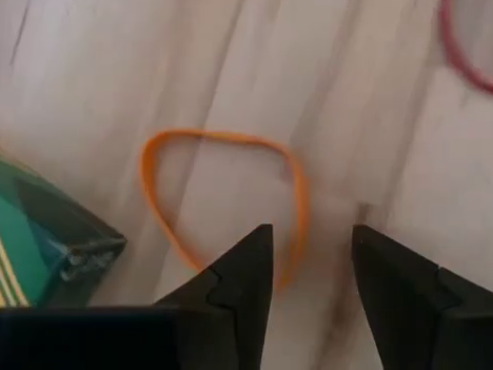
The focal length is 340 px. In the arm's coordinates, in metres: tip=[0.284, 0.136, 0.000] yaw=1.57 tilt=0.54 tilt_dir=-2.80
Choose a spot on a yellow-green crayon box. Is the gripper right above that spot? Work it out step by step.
Yellow-green crayon box: at (32, 249)
Spot straight below the gripper: (316, 242)
Error right in the image ≈ -0.078 m
Error up in the image ≈ -0.002 m
Image right, in the arm's axes = (cos(yaw), sin(yaw)) = (cos(1.57), sin(1.57)) = (0.001, 1.000)
Image up, in the arm's axes = (-sin(yaw), cos(yaw)) = (-1.000, 0.001)
Move = error right × image right + error up × image up = -0.078 × (0.001, 1.000) + (-0.002) × (-1.000, 0.001) = (0.002, -0.078) m
New position = tip + move = (0.284, 0.136) + (0.002, -0.078) = (0.286, 0.058) m
Distance to move = √(0.002² + (-0.078)²) = 0.078 m
Lined up (within 0.02 m)? 0.078 ≥ 0.02, so no
